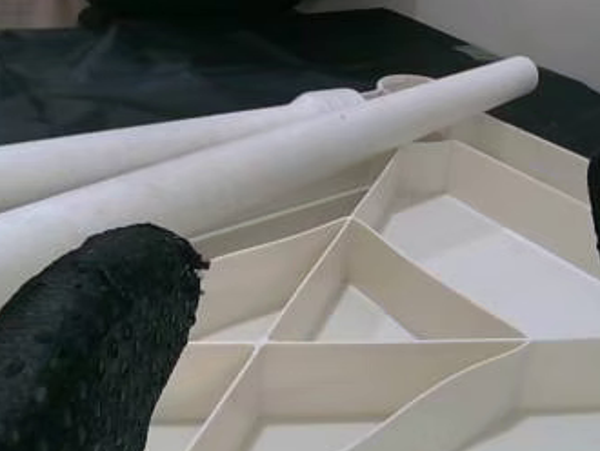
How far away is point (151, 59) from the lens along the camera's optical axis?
0.589 meters

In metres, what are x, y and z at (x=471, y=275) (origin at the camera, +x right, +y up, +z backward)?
(0.081, -0.025, -0.340)

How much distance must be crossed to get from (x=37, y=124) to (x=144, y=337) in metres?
0.405

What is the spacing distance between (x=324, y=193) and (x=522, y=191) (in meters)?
0.108

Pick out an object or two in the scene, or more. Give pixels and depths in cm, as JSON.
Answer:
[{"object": "ribs", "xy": [373, 370], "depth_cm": 25.0}]

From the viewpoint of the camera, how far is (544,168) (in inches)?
16.70

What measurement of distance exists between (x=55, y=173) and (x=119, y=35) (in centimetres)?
34.4

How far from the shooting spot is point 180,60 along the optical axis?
22.99 inches

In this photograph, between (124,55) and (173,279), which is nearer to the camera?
(173,279)

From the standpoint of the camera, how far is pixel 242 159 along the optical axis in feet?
1.103

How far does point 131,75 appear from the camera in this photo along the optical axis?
0.550 metres

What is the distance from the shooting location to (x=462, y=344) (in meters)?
0.250

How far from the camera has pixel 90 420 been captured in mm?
72

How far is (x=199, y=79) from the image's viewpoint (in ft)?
1.810

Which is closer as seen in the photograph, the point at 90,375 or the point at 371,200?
the point at 90,375

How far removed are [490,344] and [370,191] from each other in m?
0.127

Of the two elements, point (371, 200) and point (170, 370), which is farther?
point (371, 200)

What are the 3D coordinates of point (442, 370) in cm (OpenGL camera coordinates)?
(4.9, -5.0, -25.0)
